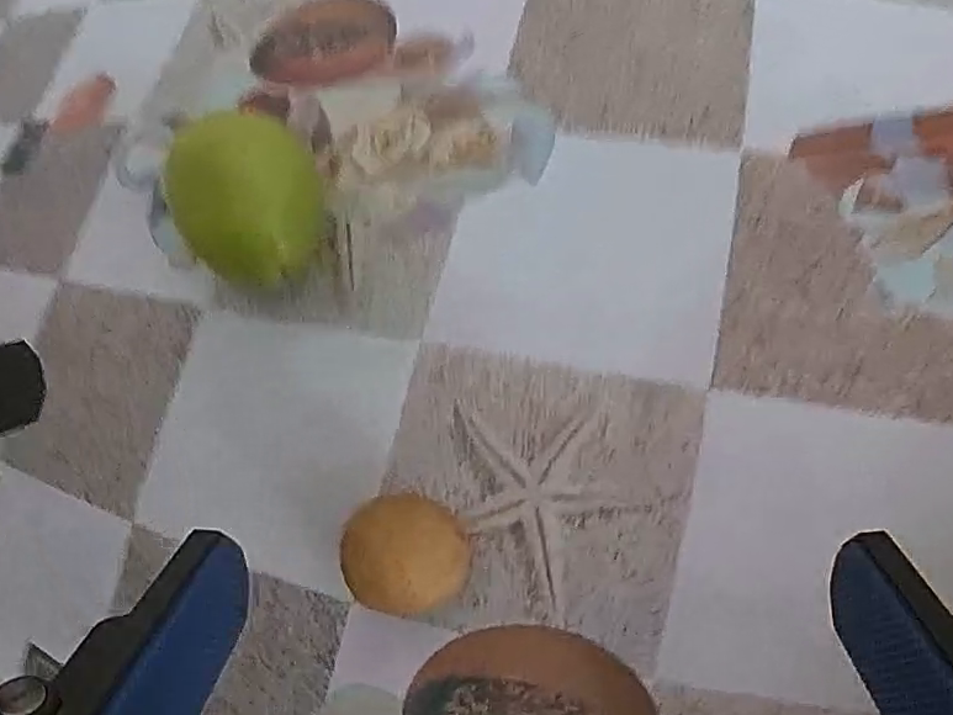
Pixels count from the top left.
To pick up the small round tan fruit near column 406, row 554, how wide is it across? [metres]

~0.026 m

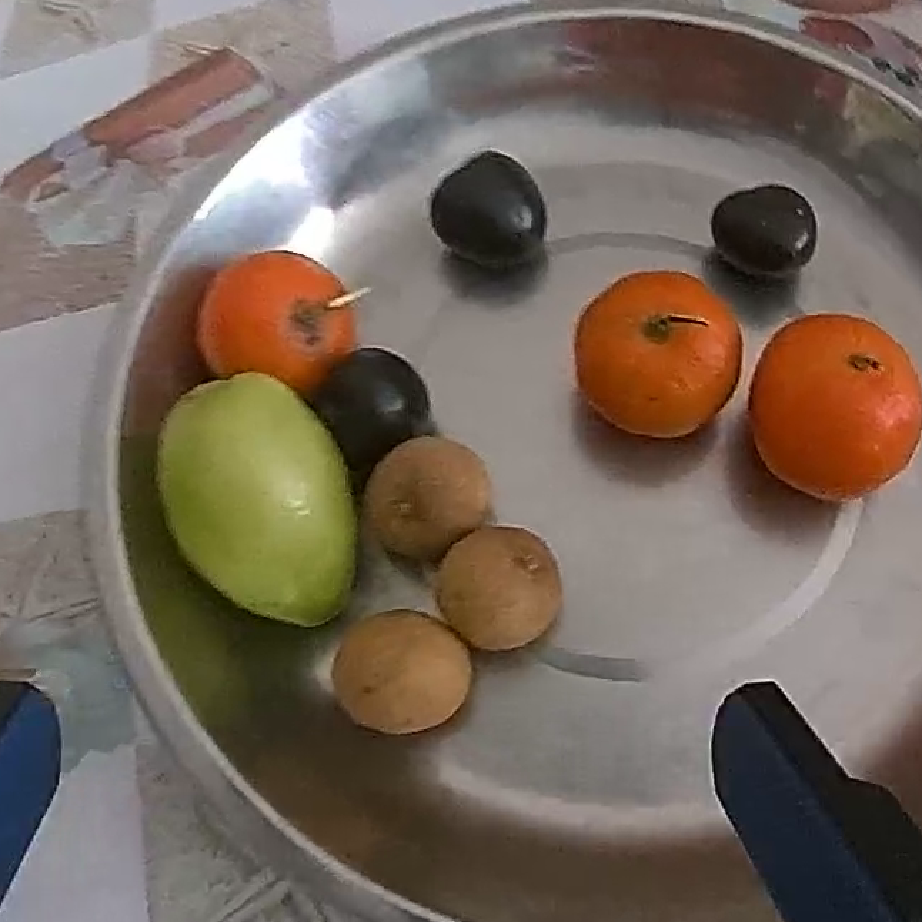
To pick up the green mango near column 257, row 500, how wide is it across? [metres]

~0.038 m

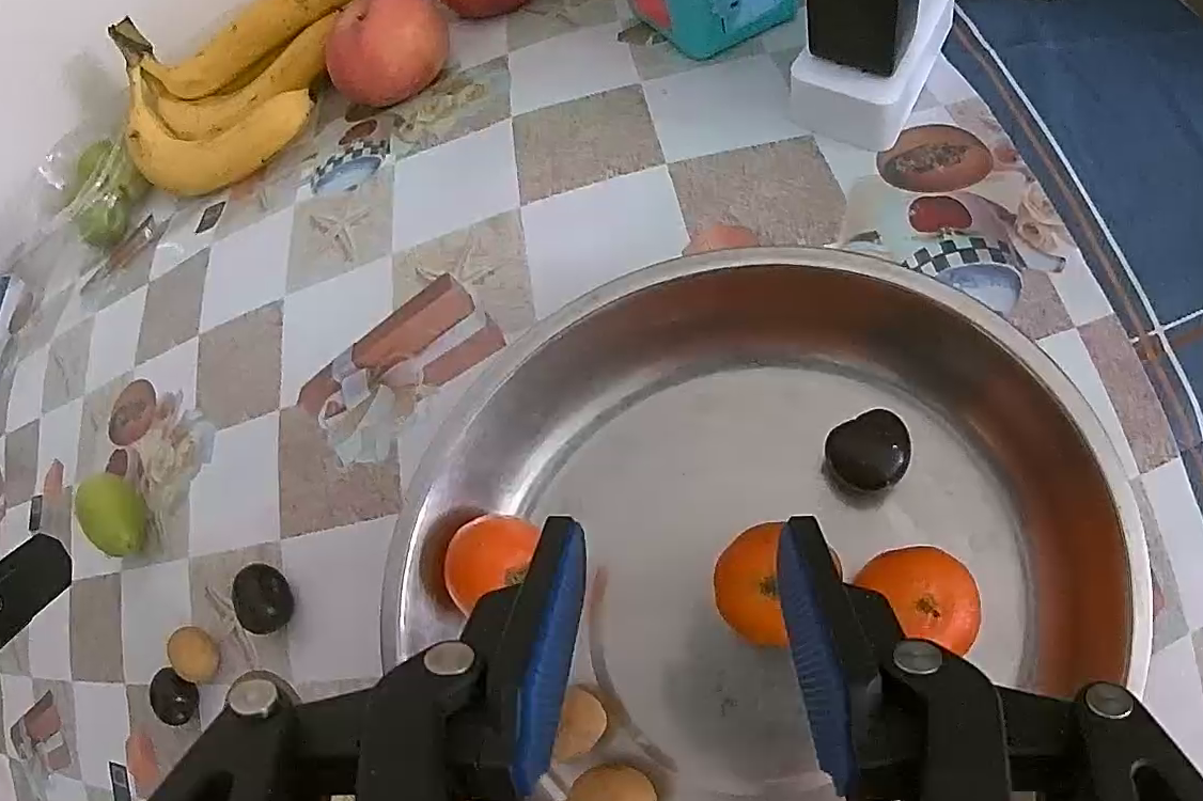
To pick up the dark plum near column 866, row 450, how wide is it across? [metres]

~0.028 m

